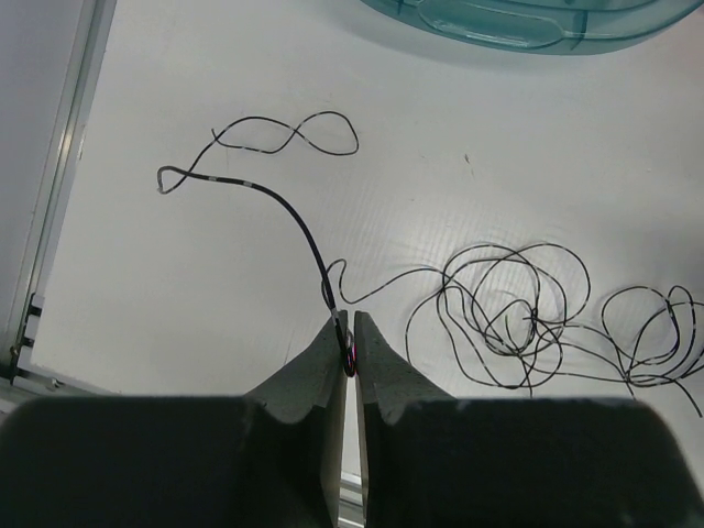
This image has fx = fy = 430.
Query: Which of these is closer to the viewer: the surface at (321, 403) or the surface at (272, 235)?
1. the surface at (321, 403)
2. the surface at (272, 235)
Result: 1
Query: Tell me the distance from the camera to the surface at (339, 307).
1. 35.0 cm
2. 19.4 cm
Result: 1
Query: In this photo, does the surface at (429, 298) lie less than 50 cm from the point the shot was taken from?
1. No
2. Yes
Result: 2
